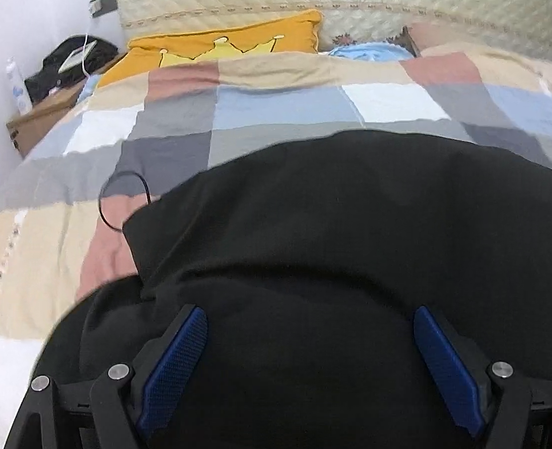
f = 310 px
Query: farther from camera: the yellow pillow near (226, 41) than the black garment near (366, 254)? Yes or no?
Result: yes
Query: Work out how far the surface at (109, 66) is from the camera's viewpoint.
Result: 91.1 cm
Query: Depth check: which is nearer the camera, the surface at (190, 343) or the surface at (203, 14)?
Result: the surface at (190, 343)
Query: What distance is the surface at (160, 130) from the camera at?
Result: 53.4 cm
Query: Measure the straight-line distance from the yellow pillow near (226, 41) to the black garment near (366, 254).
Result: 78.2 cm
Query: camera to the surface at (256, 35) longer than camera to the surface at (69, 146)? Yes or no?
Result: yes
